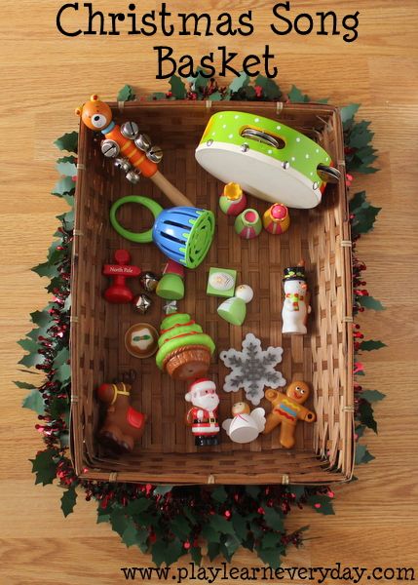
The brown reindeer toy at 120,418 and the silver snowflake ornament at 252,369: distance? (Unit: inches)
5.8
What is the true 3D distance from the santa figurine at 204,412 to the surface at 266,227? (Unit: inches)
8.1
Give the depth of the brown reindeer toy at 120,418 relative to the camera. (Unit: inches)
36.7
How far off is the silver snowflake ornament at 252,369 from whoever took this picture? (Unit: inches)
38.3
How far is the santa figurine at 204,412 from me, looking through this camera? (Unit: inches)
37.0
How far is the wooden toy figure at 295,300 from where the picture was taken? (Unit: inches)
37.7
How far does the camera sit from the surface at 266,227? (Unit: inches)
39.0
